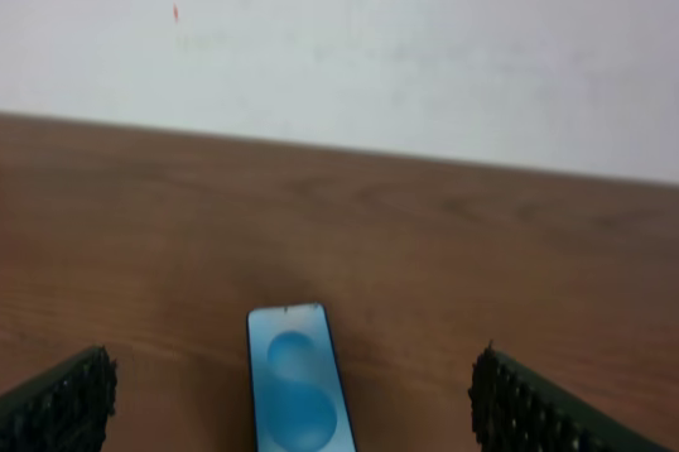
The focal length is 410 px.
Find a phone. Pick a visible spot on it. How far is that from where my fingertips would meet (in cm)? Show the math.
Where the fingertips would meet: pixel (293, 370), depth ≈ 9.5 cm
Phone: pixel (301, 408), depth ≈ 32.3 cm
Forward = object depth - fingertip depth = 32.3 - 9.5 = 22.8 cm
Right of the fingertips ≈ 0.4 cm
Down from the fingertips ≈ 11.1 cm
Straight-line distance = sqrt(forward^2 + right^2 + down^2) = sqrt(22.8^2 + 0.4^2 + 11.1^2) = 25.4 cm
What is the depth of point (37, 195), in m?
0.494
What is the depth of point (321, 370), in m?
0.346
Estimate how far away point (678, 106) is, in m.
0.511
